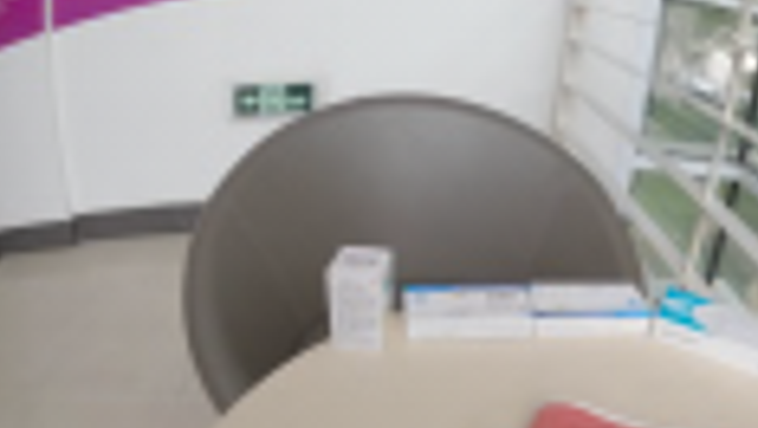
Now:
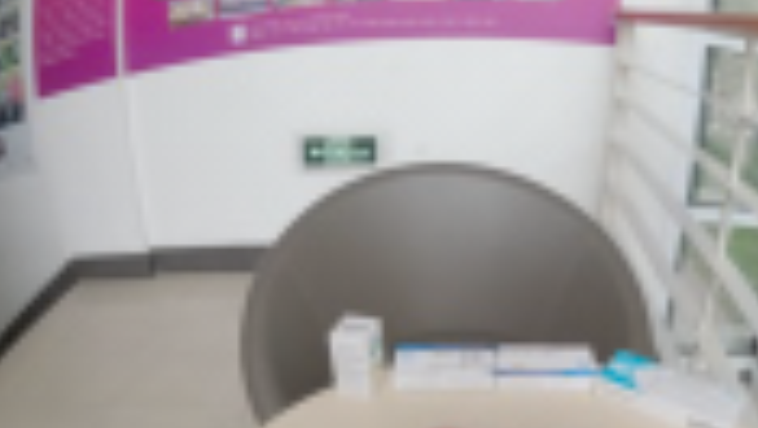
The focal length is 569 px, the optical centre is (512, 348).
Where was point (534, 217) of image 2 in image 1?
[509, 152]
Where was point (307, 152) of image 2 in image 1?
[240, 101]
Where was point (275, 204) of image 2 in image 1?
[205, 157]
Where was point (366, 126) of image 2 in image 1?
[302, 73]
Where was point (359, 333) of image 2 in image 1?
[367, 269]
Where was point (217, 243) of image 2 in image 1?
[143, 204]
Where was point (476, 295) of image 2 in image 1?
[445, 238]
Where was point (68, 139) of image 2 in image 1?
out of view
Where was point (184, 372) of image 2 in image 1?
[114, 345]
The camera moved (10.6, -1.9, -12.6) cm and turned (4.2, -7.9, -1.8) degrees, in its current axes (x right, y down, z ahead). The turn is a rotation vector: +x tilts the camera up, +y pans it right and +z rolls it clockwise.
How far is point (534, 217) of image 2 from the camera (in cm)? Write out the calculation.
Same point in image 1: (509, 152)
Lens distortion: too large to triangulate
Depth by eye ≈ 120.1 cm
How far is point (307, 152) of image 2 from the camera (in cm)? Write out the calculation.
Same point in image 1: (240, 101)
Lens distortion: too large to triangulate
Depth by eye ≈ 224.0 cm
